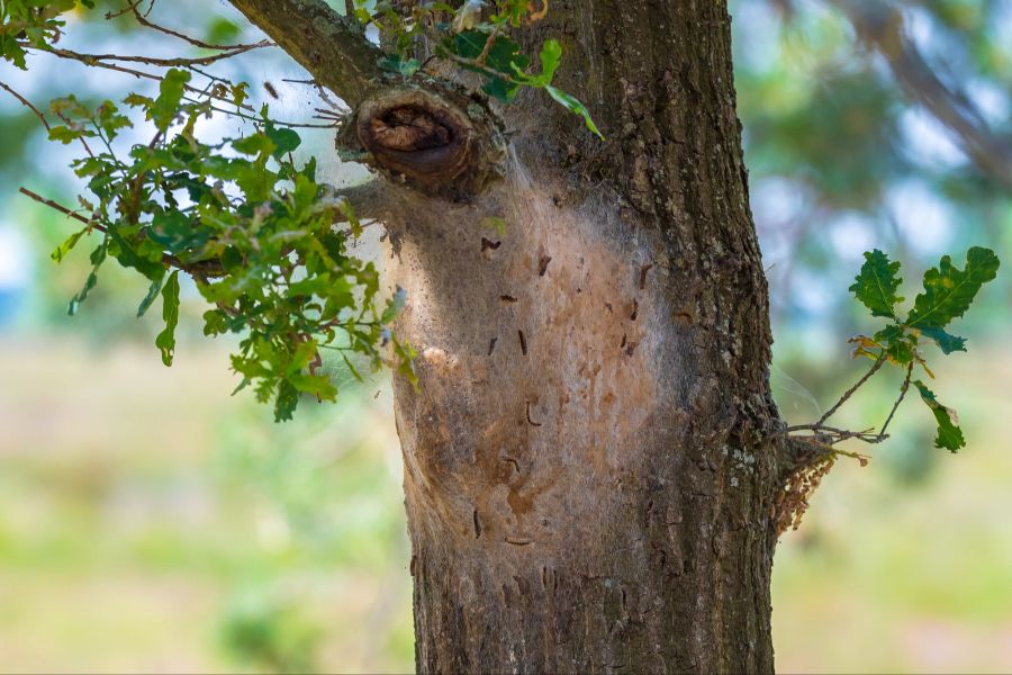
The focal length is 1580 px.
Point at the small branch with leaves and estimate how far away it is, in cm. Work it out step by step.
Pixel: (891, 352)
Edges: (780, 523), (974, 246)
Size in the image = √((974 - 780)² + (523 - 246)²) = 338 px
Actual size ≈ 30.4 cm
Distance from the camera = focal length · actual size / size in the image = 1580 · 30.4 / 338 = 142.1 cm
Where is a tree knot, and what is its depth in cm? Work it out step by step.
Pixel: (432, 140)
Edges: (357, 113), (503, 165)
Size in the image = √((503 - 357)² + (165 - 113)²) = 155 px
Actual size ≈ 12.5 cm
Distance from the camera = focal length · actual size / size in the image = 1580 · 12.5 / 155 = 127.4 cm
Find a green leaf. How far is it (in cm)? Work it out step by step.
Pixel: (169, 318)
Edges: (165, 365), (175, 270)
Size in the image = √((175 - 165)² + (365 - 270)²) = 96 px
Actual size ≈ 7.9 cm
Distance from the camera = focal length · actual size / size in the image = 1580 · 7.9 / 96 = 130.0 cm
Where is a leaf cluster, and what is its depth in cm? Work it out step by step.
Pixel: (232, 239)
Edges: (70, 97), (410, 374)
Size in the image = √((410 - 70)² + (374 - 97)²) = 439 px
Actual size ≈ 35.0 cm
Distance from the camera = focal length · actual size / size in the image = 1580 · 35.0 / 439 = 126.0 cm
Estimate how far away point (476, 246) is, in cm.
137.9
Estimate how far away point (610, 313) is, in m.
1.42
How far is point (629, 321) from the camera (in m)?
1.42
